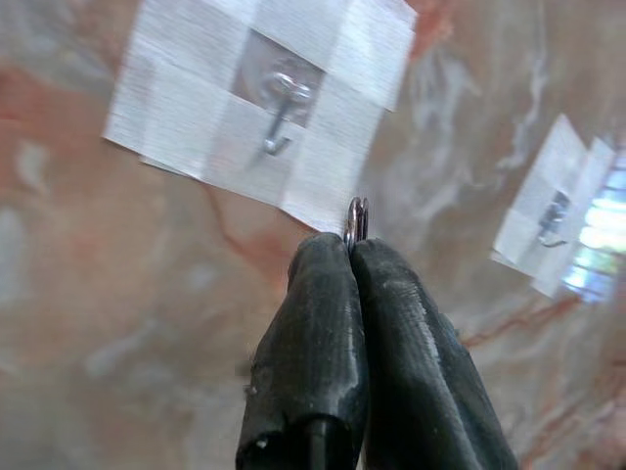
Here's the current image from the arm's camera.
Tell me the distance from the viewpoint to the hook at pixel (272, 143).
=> 0.15 meters
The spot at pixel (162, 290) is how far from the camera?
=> 0.15 meters
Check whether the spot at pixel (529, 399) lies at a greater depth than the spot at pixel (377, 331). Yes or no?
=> yes
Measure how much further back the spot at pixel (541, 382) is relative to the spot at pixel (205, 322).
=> 0.18 meters
